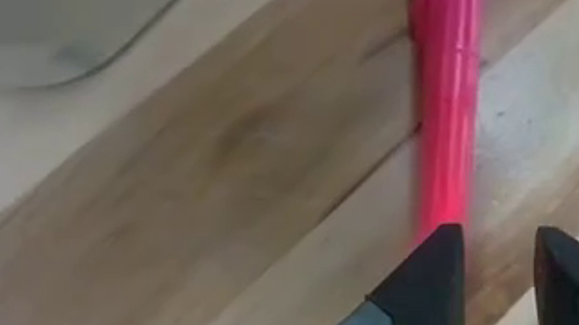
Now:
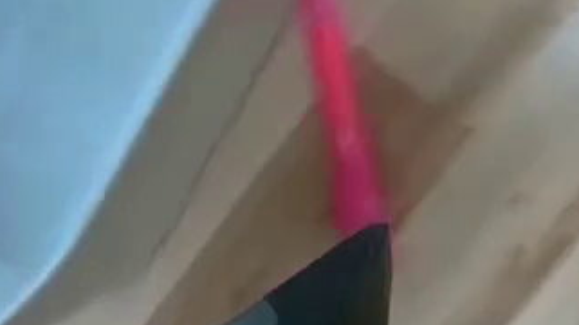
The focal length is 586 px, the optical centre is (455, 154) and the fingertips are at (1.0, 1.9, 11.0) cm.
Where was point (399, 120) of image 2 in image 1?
out of view
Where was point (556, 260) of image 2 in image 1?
out of view
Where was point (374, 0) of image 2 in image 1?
out of view
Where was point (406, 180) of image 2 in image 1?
[493, 27]
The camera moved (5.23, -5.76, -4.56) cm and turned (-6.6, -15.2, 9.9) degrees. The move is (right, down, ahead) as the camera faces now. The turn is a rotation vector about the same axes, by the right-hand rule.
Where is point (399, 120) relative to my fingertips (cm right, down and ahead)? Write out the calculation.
Same point in image 1: out of view, so can't triangulate
Estimated depth ≈ 17.5 cm
Right of the camera = (x − centre x) × depth / focal length = (399 − 455) × 17.5 / 586 = -1.7 cm
Down from the camera = (y − centre y) × depth / focal length = (120 − 154) × 17.5 / 586 = -1.0 cm
Offset = (right, down, depth) − fingertips = (-1.7, -1.0, 17.5) − (1.0, 1.9, 11.0) = (-2.7, -2.9, 6.5) cm
If I closed now, would that point be between the fingertips? no
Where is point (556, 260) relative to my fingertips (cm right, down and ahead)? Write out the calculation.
Same point in image 1: out of view, so can't triangulate
Estimated depth ≈ 17.3 cm
Right of the camera = (x − centre x) × depth / focal length = (556 − 455) × 17.3 / 586 = 3.0 cm
Down from the camera = (y − centre y) × depth / focal length = (260 − 154) × 17.3 / 586 = 3.1 cm
Offset = (right, down, depth) − fingertips = (3.0, 3.1, 17.3) − (1.0, 1.9, 11.0) = (2.0, 1.2, 6.3) cm
If I closed now, would that point be between the fingertips? no
